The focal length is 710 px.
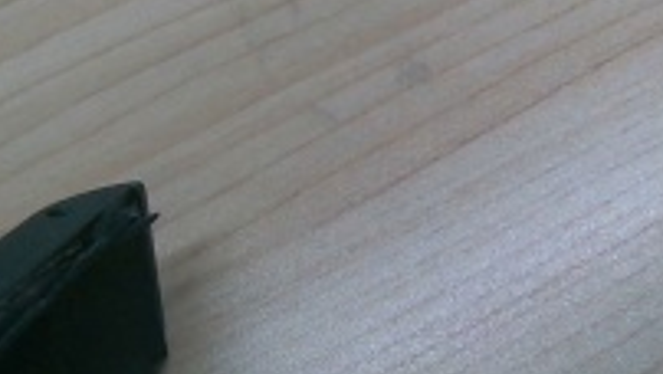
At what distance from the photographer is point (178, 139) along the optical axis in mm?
115

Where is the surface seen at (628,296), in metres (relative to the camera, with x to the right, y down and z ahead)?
(0.041, 0.015, 0.095)

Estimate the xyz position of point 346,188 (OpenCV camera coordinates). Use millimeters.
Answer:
(3, 0, 108)

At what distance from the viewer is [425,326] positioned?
0.098 meters

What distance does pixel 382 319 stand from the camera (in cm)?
9.9

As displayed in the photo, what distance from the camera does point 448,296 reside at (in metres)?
0.099

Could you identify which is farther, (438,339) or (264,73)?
(264,73)

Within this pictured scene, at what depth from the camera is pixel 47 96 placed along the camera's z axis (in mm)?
122

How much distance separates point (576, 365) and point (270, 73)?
0.065m

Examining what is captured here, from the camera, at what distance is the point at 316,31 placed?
121mm

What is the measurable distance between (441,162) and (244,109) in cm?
3.3

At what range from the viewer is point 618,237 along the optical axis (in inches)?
3.88

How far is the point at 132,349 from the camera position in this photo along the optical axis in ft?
0.275

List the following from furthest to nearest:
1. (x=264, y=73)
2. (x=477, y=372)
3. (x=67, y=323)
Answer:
(x=264, y=73)
(x=477, y=372)
(x=67, y=323)

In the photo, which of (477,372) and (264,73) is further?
(264,73)

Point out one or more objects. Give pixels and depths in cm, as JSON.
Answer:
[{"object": "table", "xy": [425, 21], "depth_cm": 11.9}]

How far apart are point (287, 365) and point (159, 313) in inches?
0.71

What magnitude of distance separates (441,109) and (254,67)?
0.032 m
